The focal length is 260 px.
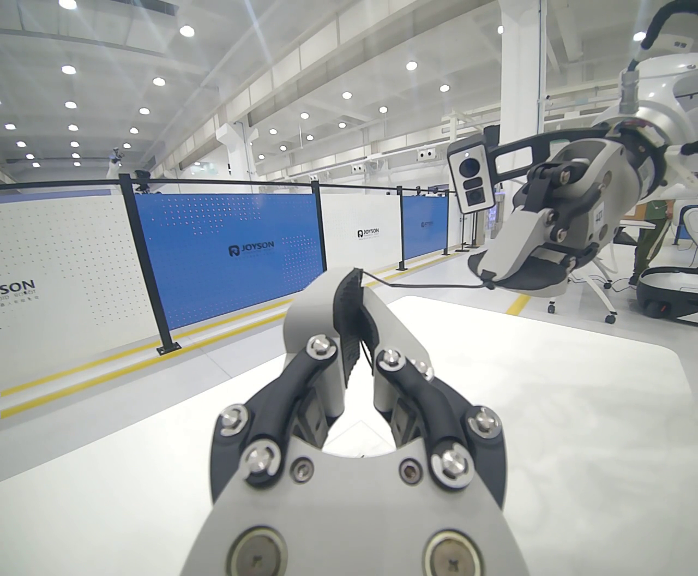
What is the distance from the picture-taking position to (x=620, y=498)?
0.209 m

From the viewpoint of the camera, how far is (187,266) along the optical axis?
178.9 centimetres

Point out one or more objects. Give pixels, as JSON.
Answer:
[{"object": "strap", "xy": [425, 286]}]

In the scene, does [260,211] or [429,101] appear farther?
[429,101]

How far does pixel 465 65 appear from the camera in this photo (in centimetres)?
389.9

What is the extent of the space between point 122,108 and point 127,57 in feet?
4.273

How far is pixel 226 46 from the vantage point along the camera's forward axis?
3.473 metres

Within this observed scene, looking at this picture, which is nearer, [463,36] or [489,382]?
[489,382]

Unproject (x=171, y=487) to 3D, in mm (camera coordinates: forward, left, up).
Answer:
(255, 192, -208)

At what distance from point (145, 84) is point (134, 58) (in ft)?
1.957

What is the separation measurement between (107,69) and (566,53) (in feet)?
21.435

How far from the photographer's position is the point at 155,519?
8.81 inches

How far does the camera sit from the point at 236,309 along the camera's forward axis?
212.6 cm

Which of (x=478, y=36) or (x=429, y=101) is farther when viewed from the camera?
(x=429, y=101)

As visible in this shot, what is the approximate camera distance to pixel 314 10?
316.6cm

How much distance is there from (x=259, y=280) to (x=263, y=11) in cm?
351.6

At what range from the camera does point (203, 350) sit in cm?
177.9

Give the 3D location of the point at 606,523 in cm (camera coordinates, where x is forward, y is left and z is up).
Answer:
(19.2, -21.6, -20.4)
